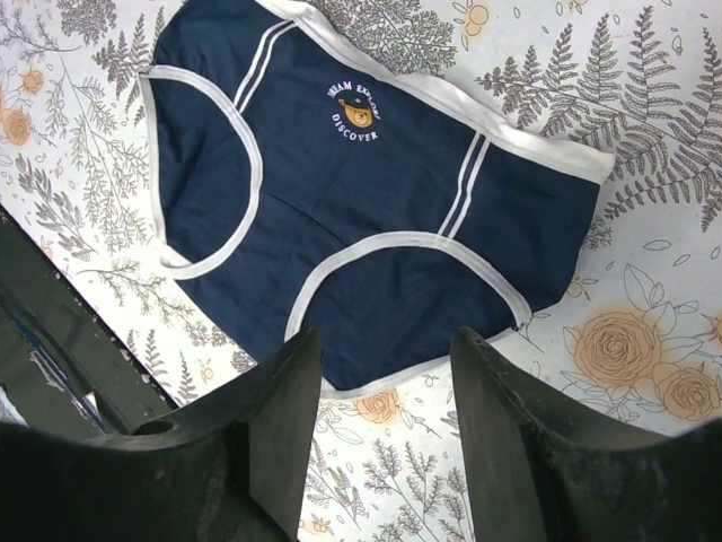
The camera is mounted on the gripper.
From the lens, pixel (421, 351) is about 29cm away.
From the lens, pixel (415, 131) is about 28cm away.
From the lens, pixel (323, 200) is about 30cm away.
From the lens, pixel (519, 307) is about 26cm away.
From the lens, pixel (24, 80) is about 40cm away.
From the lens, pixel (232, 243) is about 33cm away.
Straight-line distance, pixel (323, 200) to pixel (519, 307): 13cm.
